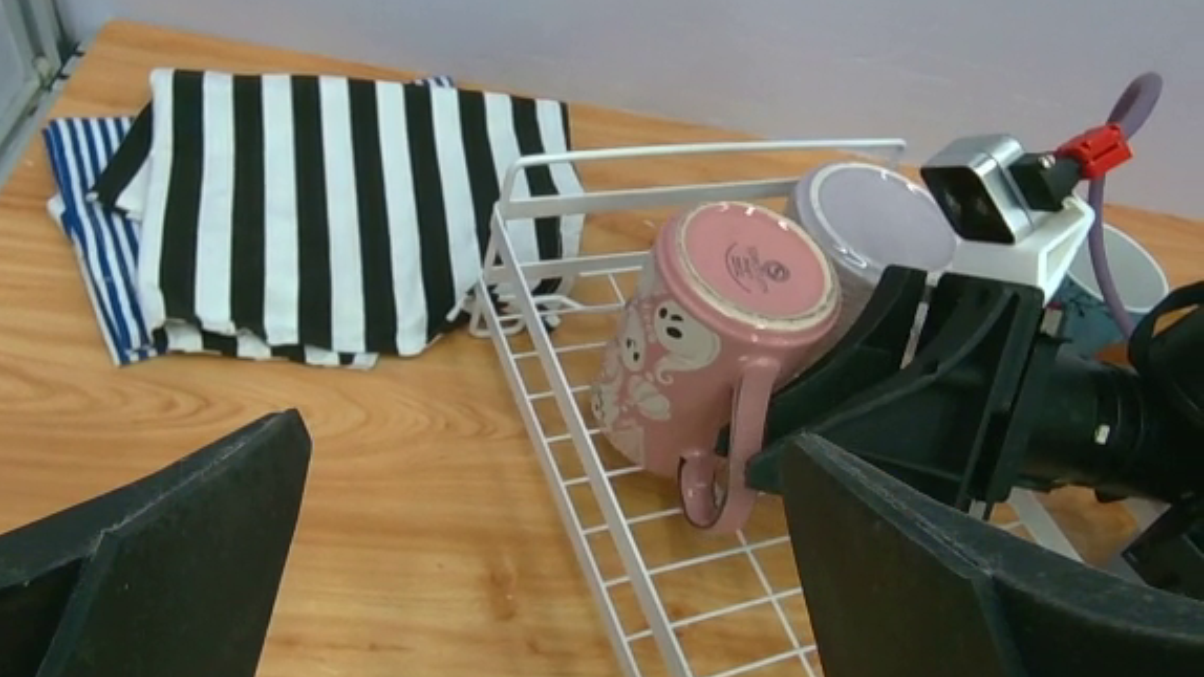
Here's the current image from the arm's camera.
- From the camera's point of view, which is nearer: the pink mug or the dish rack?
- the pink mug
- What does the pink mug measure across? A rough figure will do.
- approximately 76 mm
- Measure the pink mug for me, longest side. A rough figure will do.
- approximately 138 mm
